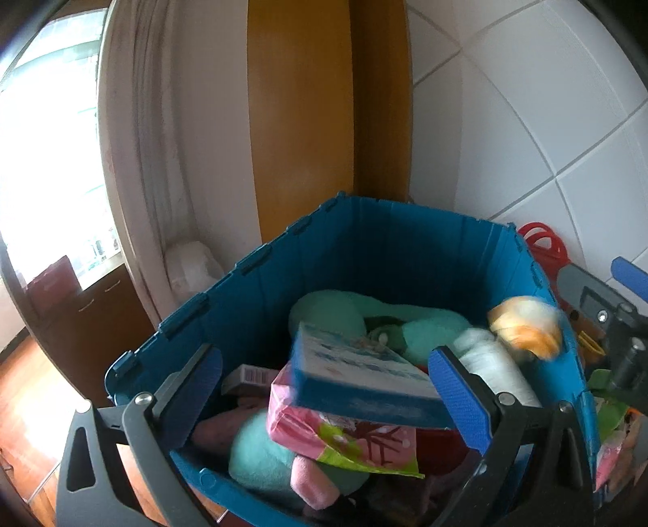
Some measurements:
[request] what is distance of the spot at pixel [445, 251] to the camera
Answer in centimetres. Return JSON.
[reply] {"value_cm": 51.1}
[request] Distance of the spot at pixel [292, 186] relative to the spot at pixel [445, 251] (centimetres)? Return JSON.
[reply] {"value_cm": 41.2}
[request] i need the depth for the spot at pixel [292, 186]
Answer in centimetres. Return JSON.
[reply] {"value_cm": 61.9}
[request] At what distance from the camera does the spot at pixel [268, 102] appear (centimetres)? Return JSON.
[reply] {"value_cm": 51.7}
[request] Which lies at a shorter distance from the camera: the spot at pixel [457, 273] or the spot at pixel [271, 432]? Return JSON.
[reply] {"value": "spot at pixel [271, 432]"}
